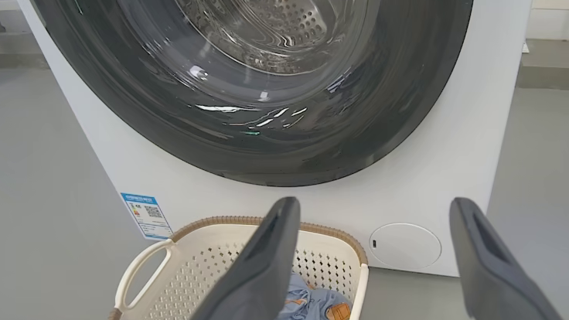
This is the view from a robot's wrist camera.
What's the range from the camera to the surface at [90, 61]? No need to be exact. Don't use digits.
Forty-nine centimetres

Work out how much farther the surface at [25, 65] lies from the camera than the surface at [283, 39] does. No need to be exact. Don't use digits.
One hundred nine centimetres

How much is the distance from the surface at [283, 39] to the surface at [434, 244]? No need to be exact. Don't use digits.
Thirty-three centimetres

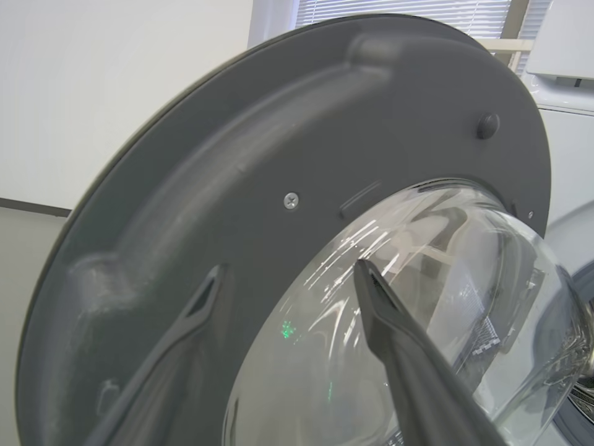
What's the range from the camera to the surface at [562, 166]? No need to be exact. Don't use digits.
Thirty-two centimetres

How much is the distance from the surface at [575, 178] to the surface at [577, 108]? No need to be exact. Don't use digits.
Eight centimetres

